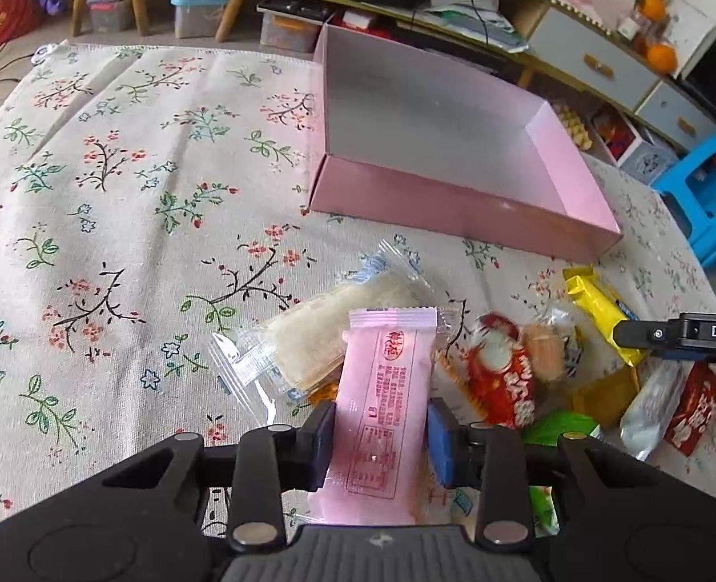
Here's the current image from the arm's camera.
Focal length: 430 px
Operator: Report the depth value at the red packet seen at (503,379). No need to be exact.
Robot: 20 centimetres.
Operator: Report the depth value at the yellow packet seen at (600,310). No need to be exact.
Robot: 26 centimetres.
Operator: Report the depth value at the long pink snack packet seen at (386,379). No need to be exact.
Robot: 15 centimetres.
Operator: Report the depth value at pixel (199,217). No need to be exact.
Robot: 24 centimetres.
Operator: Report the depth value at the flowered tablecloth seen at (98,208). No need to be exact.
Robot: 22 centimetres.
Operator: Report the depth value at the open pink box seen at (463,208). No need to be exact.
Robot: 26 centimetres.
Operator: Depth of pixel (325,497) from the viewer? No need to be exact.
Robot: 13 centimetres.
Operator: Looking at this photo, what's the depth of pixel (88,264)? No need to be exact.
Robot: 20 centimetres.
